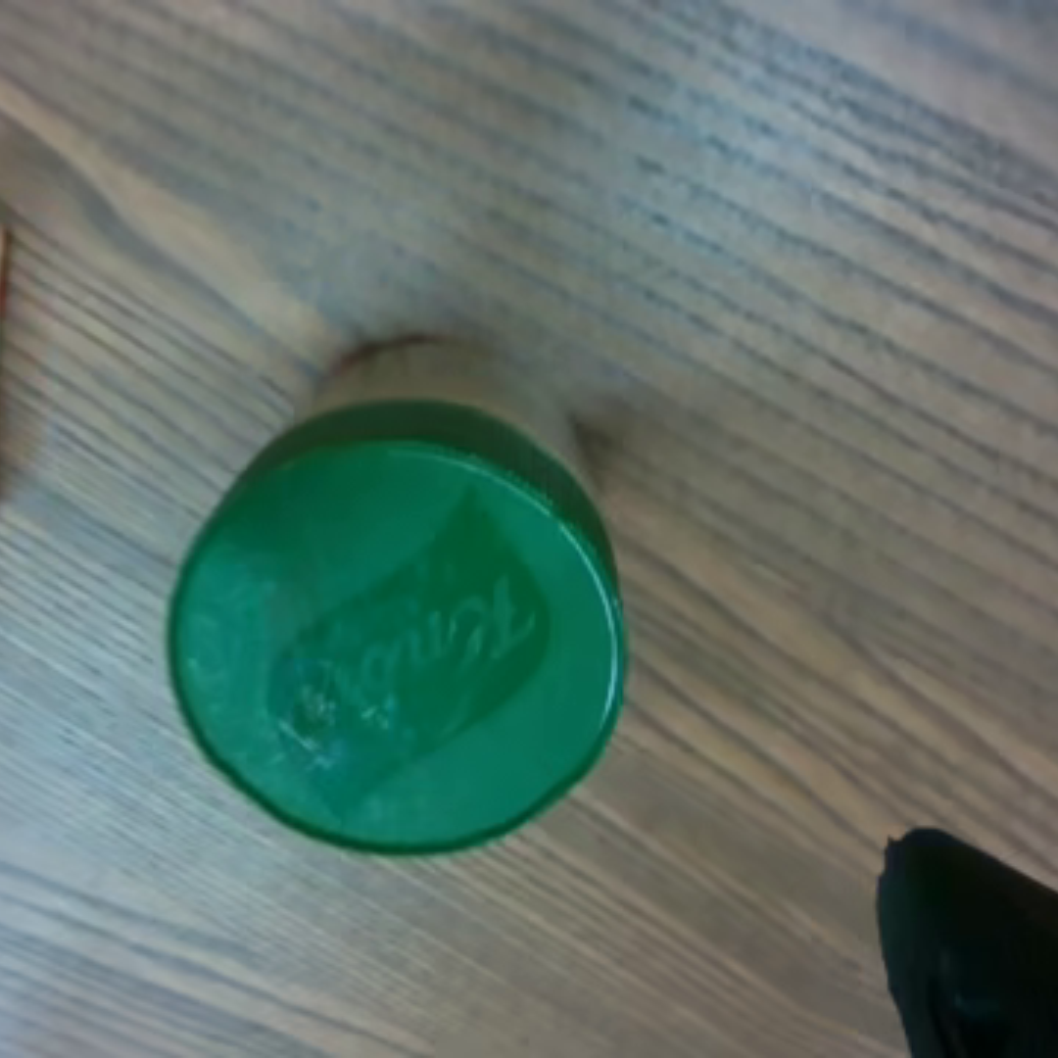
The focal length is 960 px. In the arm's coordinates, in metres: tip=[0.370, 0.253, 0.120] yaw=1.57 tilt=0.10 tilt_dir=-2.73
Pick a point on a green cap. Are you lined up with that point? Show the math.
Green cap: pixel (398, 615)
Going straight down, the gripper lands at: (438, 684)
Gap right in the image ≈ -0.006 m
Gap up in the image ≈ 0.010 m
Image right, in the arm's axes = (cos(yaw), sin(yaw)) = (cos(1.57), sin(1.57)) = (0.001, 1.000)
Image up, in the arm's axes = (-sin(yaw), cos(yaw)) = (-1.000, 0.001)
Move = gap right × image right + gap up × image up = -0.006 × (0.001, 1.000) + 0.010 × (-1.000, 0.001) = (-0.010, -0.006) m
Goal = tip + move = (0.370, 0.253) + (-0.010, -0.006) = (0.360, 0.247) m
Distance to move = √((-0.010)² + (-0.006)²) = 0.012 m
Lined up (within 0.02 m)? 0.012 < 0.02, so yes
